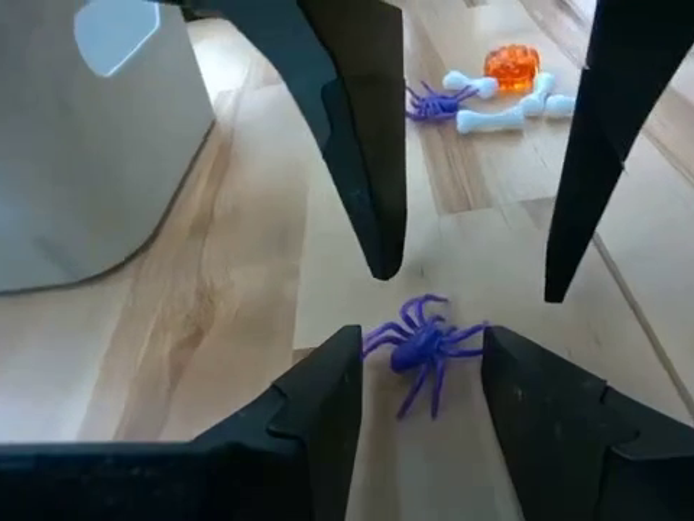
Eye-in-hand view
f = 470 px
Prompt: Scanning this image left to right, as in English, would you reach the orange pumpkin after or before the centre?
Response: After

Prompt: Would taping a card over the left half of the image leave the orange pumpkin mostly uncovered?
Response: Yes

